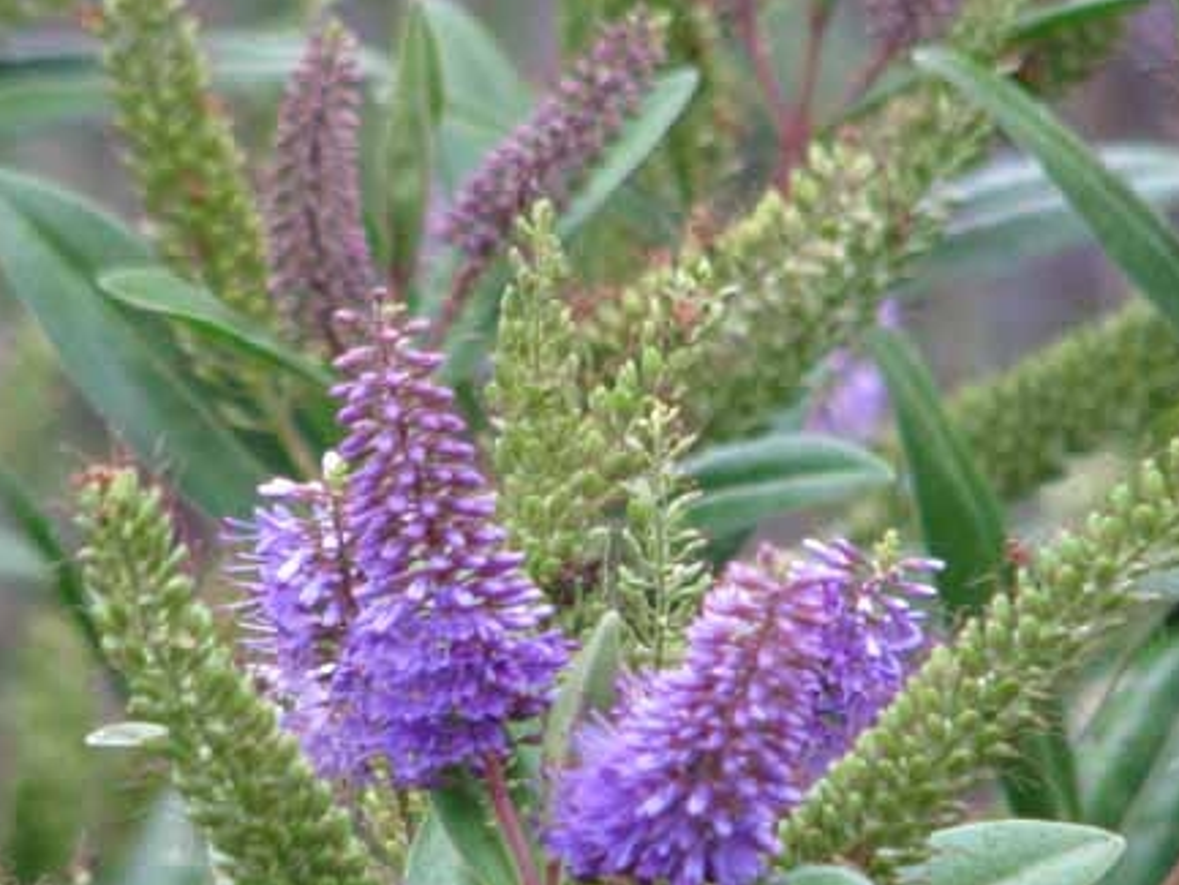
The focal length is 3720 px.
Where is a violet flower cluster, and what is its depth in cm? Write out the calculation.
Location: (398, 581)
Opposite edges: (377, 309), (415, 782)
Apparent span = √((415 - 377)² + (782 - 309)²) = 475 px
Actual span ≈ 5.6 cm
Depth = focal length × actual span / apparent span = 3720 × 5.6 / 475 = 43.9 cm
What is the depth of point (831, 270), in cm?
56.1
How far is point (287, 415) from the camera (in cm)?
60.9
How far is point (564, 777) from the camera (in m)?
0.445
